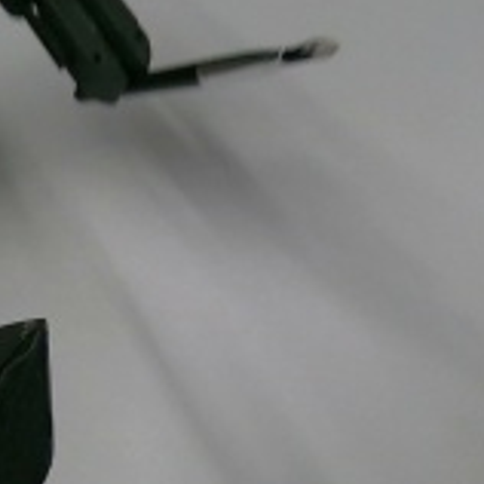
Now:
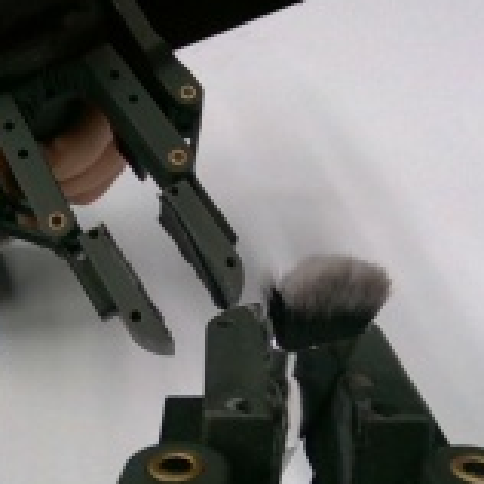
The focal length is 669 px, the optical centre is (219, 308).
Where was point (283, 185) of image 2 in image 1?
[48, 116]
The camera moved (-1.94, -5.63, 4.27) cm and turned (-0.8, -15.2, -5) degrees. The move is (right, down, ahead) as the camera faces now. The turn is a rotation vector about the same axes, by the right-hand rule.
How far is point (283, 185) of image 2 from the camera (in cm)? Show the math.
Same point in image 1: (48, 116)
Lens distortion: small
With the camera's turn undone = (48, 116) rotated by (0.8, 15.2, 5) degrees = (246, 105)
Disparity in y = 105 − 185 = -80 px
Pixels from centre = 105 − 308 = -203 px
Depth = (focal length × move down − pixels from centre × move ahead) ÷ disparity = (669 × (-5.63) − (-203) × 4.27) ÷ (-80) = (-3766.47 − (-866.81)) ÷ (-80) = -2899.66 ÷ (-80) = 36.2 cm
